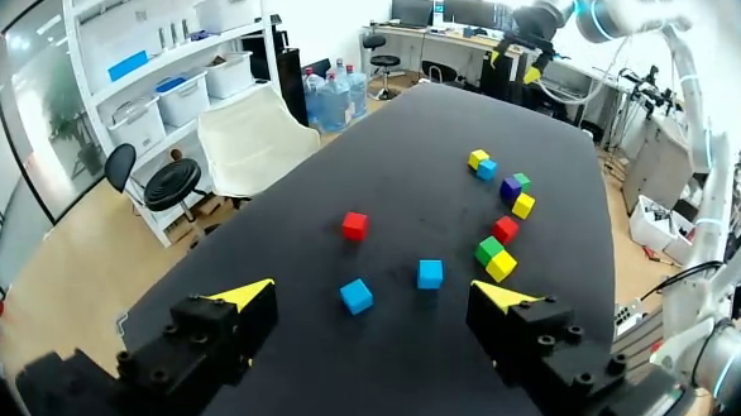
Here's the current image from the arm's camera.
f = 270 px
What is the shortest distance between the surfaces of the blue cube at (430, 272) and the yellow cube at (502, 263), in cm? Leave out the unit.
7.4

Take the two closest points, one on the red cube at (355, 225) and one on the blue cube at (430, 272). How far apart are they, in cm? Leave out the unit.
10.0

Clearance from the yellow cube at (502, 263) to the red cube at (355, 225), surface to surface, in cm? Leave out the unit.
19.1

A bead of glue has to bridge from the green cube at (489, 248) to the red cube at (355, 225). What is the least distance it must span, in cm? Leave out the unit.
16.8

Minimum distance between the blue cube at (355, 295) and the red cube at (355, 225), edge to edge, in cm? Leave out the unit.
8.6

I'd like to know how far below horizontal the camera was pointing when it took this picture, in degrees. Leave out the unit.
46

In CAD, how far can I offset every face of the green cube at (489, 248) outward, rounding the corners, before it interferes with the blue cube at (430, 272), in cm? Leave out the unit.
6.3

